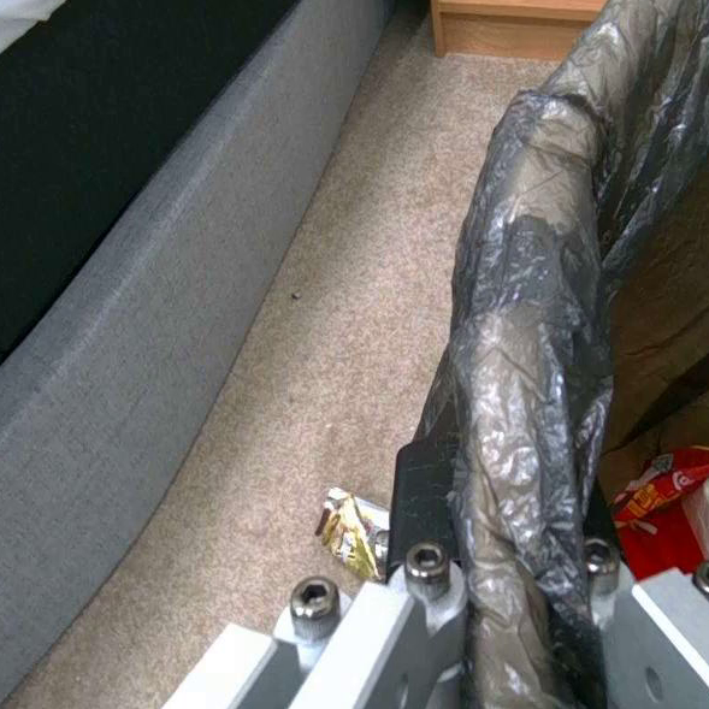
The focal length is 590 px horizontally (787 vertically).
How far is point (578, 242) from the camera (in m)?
0.13
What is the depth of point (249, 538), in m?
0.56
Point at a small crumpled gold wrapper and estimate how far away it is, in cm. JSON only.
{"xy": [353, 530], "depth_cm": 50.0}
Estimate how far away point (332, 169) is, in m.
0.82
